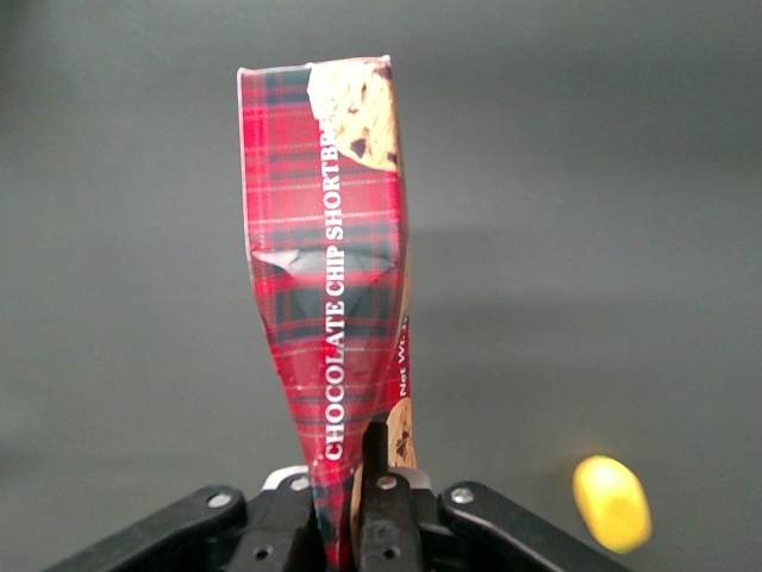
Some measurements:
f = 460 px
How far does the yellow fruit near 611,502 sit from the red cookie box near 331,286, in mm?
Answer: ~411 millimeters.
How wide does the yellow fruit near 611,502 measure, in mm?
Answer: ~62 millimeters.
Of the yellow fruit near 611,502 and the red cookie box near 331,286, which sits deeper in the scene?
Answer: The yellow fruit.
